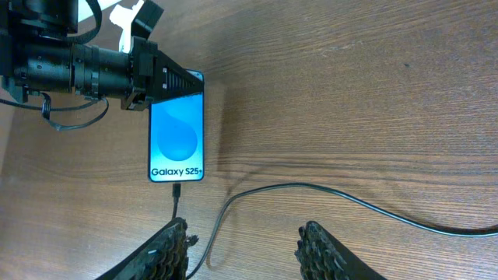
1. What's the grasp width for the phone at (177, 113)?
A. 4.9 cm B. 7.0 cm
B.
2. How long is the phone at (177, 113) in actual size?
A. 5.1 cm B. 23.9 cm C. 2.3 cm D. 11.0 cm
D.
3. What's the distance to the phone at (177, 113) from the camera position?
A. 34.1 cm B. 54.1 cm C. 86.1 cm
A.
